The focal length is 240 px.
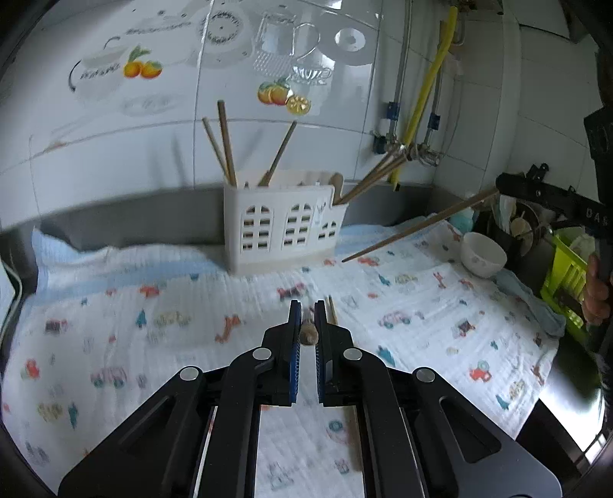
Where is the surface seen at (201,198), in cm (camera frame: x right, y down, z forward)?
(-17.2, -8.0, 34.7)

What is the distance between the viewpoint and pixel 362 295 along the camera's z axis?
34.8 centimetres

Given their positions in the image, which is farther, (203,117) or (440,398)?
(203,117)

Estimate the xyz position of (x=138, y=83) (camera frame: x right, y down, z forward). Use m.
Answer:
(-0.250, -0.241, 0.213)

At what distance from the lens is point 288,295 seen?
32.7cm

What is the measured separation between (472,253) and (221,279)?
1.603 ft

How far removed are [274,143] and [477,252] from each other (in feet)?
1.70

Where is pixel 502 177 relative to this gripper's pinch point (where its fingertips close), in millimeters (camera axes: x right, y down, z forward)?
(154, -90, 4)

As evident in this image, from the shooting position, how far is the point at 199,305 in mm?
284

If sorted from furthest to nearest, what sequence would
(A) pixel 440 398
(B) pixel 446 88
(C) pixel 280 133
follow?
(B) pixel 446 88 → (C) pixel 280 133 → (A) pixel 440 398

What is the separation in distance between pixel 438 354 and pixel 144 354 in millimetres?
366

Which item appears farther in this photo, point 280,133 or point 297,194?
point 280,133

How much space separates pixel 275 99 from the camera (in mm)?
336

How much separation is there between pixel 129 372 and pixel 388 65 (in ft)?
2.22

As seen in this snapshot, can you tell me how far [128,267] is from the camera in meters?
0.29

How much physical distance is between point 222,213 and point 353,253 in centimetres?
25.1

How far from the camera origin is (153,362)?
0.20m

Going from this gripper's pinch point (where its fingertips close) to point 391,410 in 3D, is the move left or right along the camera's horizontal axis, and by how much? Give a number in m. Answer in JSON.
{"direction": "right", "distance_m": 0.024}

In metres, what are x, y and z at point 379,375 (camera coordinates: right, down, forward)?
(0.023, 0.042, 0.068)

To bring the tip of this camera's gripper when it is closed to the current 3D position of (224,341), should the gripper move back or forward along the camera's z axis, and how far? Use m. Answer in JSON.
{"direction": "forward", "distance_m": 0.114}

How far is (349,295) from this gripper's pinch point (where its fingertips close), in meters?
0.23

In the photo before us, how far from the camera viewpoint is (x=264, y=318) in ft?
0.94

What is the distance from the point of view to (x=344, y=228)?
512mm

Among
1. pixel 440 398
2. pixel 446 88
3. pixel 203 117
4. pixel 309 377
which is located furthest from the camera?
pixel 446 88

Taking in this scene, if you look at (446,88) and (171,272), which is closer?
(171,272)

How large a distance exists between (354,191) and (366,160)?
0.595 feet

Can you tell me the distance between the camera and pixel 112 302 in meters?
0.24
